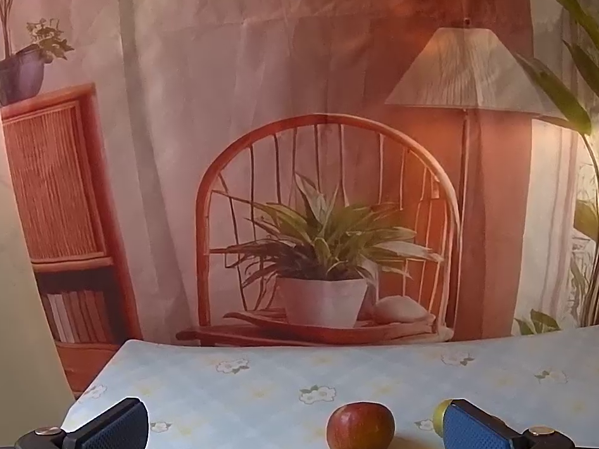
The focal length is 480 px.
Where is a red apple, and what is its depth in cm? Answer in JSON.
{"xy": [360, 430], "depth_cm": 44.0}
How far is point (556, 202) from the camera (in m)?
0.657
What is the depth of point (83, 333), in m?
0.814
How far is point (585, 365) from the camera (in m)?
0.562
